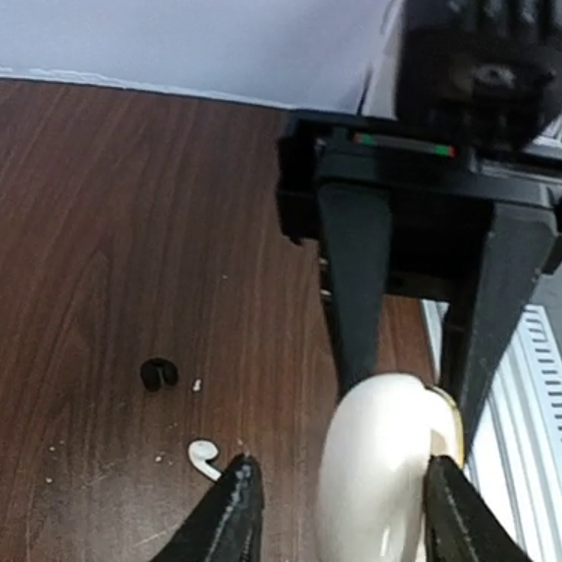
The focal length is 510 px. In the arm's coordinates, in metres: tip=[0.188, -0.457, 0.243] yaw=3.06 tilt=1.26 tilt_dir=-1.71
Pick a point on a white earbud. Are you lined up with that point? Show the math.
White earbud: at (203, 454)
Where the gripper would land if lowered vertically: (343, 479)
Error right in the image ≈ -0.048 m
Error up in the image ≈ 0.080 m
Image right, in the arm's axes = (cos(yaw), sin(yaw)) = (cos(3.06), sin(3.06)) = (-0.997, 0.082)
Image up, in the arm's axes = (-sin(yaw), cos(yaw)) = (-0.082, -0.997)
Move = error right · image right + error up · image up = -0.048 · (-0.997, 0.082) + 0.080 · (-0.082, -0.997) = (0.041, -0.084) m
Goal = tip + move = (0.188, -0.457) + (0.041, -0.084) = (0.229, -0.541) m
Length of the move = √(0.041² + (-0.084)²) = 0.093 m
Lined up (within 0.02 m)? 0.093 ≥ 0.02, so no
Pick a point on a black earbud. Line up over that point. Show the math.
Black earbud: at (158, 372)
Where the gripper would land if lowered vertically: (343, 479)
Error right in the image ≈ -0.087 m
Error up in the image ≈ 0.133 m
Image right, in the arm's axes = (cos(yaw), sin(yaw)) = (cos(3.06), sin(3.06)) = (-0.997, 0.082)
Image up, in the arm's axes = (-sin(yaw), cos(yaw)) = (-0.082, -0.997)
Move = error right · image right + error up · image up = -0.087 · (-0.997, 0.082) + 0.133 · (-0.082, -0.997) = (0.076, -0.140) m
Goal = tip + move = (0.188, -0.457) + (0.076, -0.140) = (0.264, -0.597) m
Length of the move = √(0.076² + (-0.140)²) = 0.159 m
Lined up before moving (within 0.02 m)? 0.159 ≥ 0.02, so no
